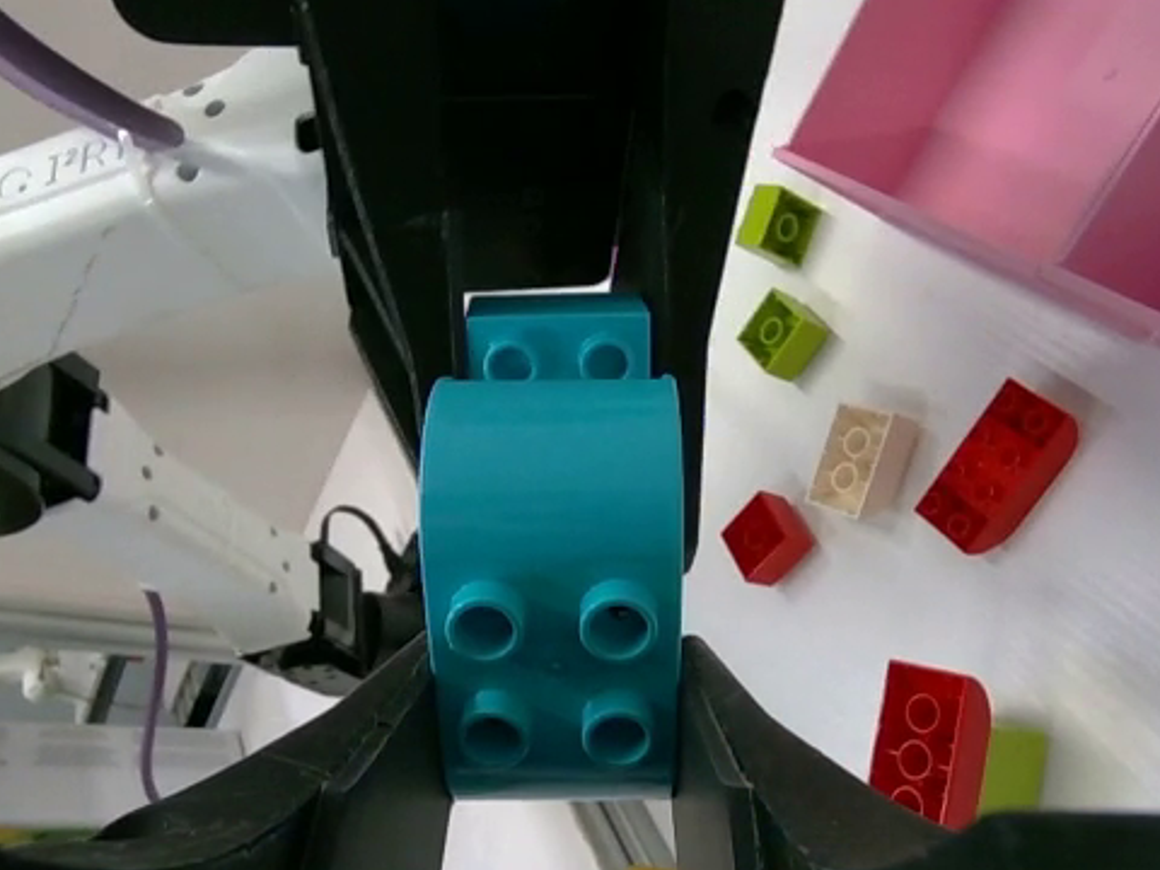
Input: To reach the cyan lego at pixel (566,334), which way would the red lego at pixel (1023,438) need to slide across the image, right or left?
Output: Left
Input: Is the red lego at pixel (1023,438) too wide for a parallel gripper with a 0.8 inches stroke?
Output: Yes
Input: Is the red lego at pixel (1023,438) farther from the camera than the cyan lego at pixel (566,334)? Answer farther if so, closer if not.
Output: Farther
